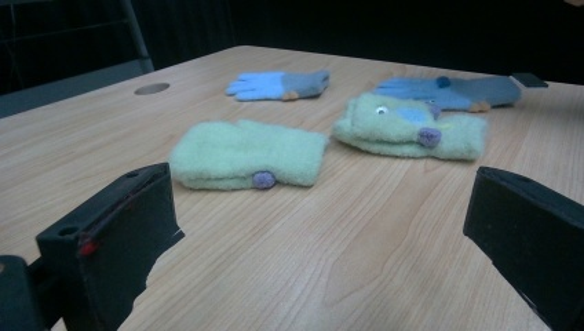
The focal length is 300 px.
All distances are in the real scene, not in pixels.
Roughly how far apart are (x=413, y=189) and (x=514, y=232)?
0.132m

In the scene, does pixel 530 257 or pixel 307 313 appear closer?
pixel 530 257

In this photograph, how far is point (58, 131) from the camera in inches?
13.04

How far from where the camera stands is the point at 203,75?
0.469 metres

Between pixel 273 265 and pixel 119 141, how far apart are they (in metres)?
0.228

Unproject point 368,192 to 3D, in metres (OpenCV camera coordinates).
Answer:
(0.052, 0.018, 0.202)

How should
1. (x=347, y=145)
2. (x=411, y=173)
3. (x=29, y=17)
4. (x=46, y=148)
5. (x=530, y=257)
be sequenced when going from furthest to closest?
1. (x=29, y=17)
2. (x=46, y=148)
3. (x=347, y=145)
4. (x=411, y=173)
5. (x=530, y=257)

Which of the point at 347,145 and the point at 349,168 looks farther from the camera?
the point at 347,145

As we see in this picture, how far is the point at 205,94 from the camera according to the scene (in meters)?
0.394

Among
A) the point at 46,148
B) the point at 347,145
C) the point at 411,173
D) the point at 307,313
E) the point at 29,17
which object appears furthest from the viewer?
the point at 29,17

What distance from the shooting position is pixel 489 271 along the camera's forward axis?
14.6cm

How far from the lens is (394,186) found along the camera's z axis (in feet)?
0.672

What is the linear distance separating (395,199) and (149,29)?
1747 millimetres

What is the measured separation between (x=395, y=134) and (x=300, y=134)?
7.3 centimetres

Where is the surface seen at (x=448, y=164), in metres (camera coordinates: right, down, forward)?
(0.116, -0.001, 0.221)

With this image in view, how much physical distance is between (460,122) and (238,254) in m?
0.197

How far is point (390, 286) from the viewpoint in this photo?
144 millimetres

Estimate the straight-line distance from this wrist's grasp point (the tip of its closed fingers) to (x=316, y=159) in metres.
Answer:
0.100

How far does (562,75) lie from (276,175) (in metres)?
0.415

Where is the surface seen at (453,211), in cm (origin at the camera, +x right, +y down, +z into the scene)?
(9.9, 2.8, 18.1)

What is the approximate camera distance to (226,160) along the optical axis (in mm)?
207

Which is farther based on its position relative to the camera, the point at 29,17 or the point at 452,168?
the point at 29,17

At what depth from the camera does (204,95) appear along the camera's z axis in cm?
38.8

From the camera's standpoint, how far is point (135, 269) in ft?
0.237

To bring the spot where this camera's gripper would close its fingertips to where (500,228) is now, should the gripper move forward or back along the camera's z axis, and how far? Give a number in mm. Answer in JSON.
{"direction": "back", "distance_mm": 37}

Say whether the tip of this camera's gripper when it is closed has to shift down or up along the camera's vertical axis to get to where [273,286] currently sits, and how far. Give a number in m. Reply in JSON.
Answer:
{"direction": "down", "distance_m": 0.053}

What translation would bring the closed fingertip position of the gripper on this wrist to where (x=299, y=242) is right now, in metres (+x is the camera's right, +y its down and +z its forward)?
(-0.005, 0.036, 0.058)
